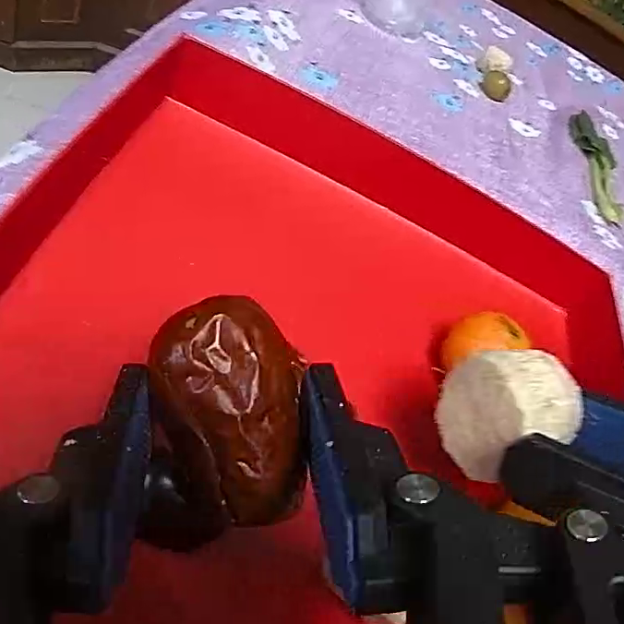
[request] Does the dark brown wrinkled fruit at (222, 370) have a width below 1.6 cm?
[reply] nope
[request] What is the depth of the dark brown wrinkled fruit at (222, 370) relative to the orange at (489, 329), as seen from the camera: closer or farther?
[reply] closer
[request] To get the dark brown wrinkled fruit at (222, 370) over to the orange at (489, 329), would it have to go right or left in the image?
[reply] right
